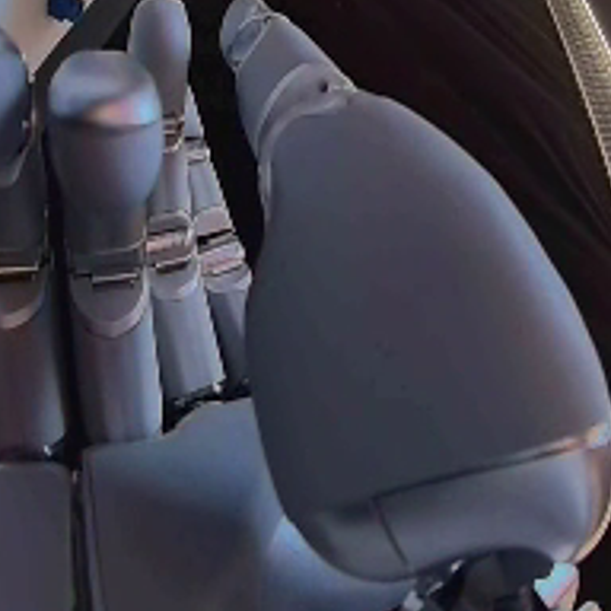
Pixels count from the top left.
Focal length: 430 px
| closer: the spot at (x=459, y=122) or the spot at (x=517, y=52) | spot at (x=459, y=122) |
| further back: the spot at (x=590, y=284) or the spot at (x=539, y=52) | spot at (x=539, y=52) |
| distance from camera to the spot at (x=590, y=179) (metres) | 1.52 |
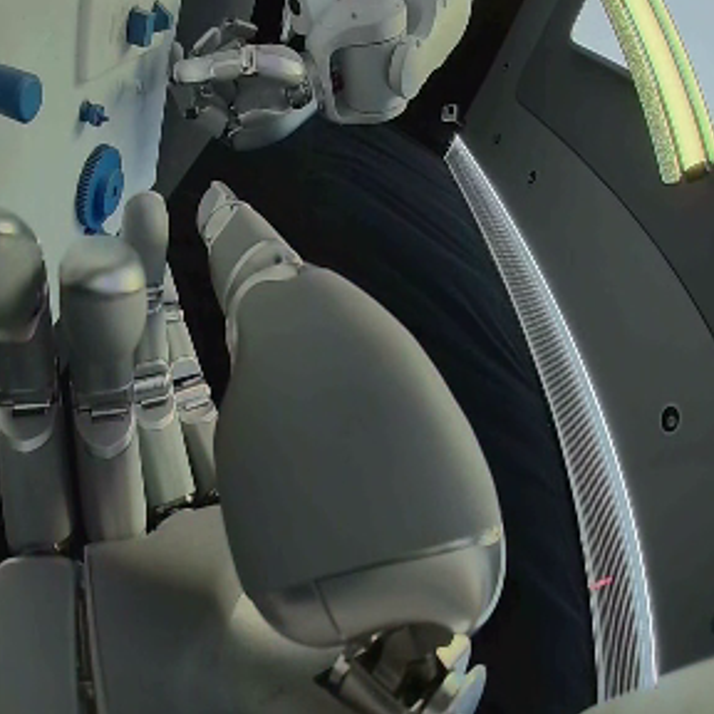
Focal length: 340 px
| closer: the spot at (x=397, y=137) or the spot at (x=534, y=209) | spot at (x=534, y=209) |
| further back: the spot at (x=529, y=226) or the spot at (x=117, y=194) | spot at (x=529, y=226) |
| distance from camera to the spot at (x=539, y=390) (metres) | 1.68 |
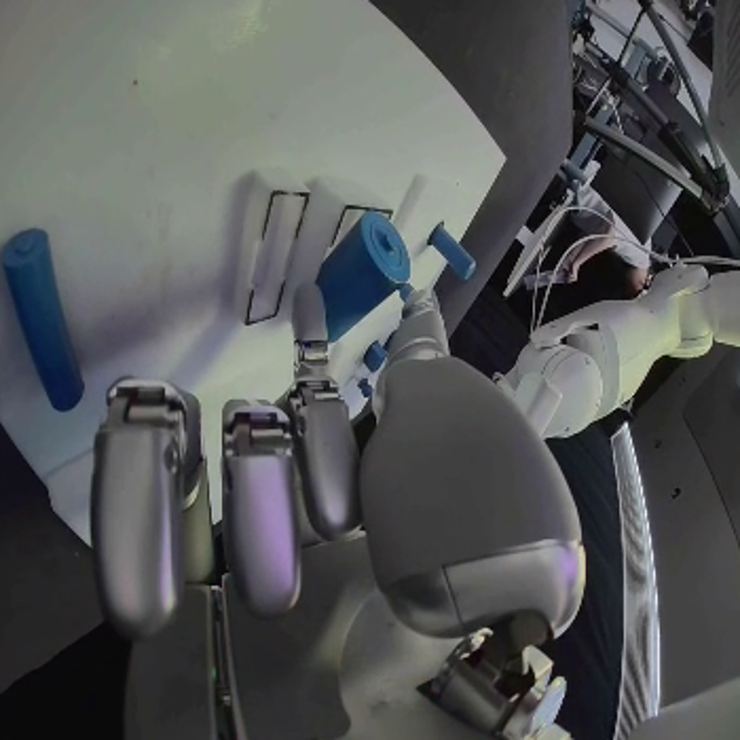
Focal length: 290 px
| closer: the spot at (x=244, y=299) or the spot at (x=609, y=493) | spot at (x=244, y=299) |
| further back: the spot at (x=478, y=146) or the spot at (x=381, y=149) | spot at (x=478, y=146) |
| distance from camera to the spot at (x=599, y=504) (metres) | 1.60 |
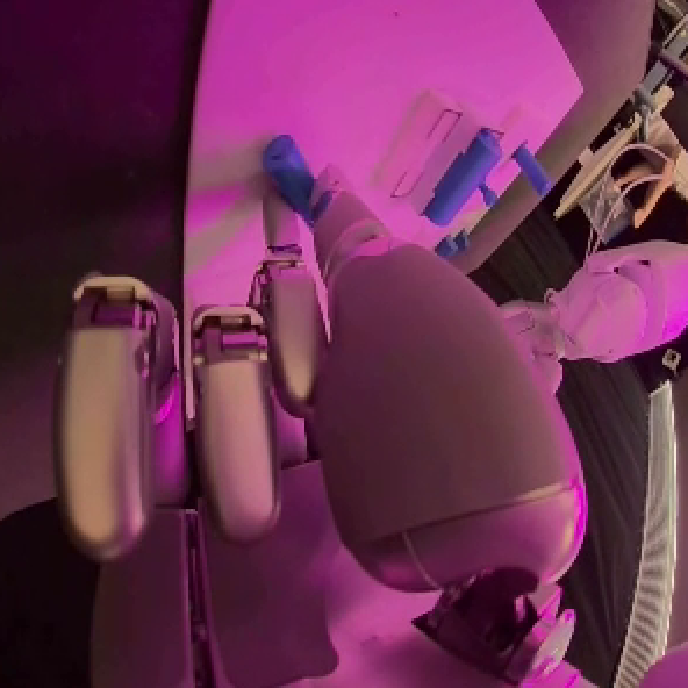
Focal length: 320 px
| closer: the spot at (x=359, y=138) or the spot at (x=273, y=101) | spot at (x=273, y=101) |
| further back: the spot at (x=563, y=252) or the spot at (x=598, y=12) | spot at (x=563, y=252) |
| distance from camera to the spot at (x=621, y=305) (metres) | 0.26 |
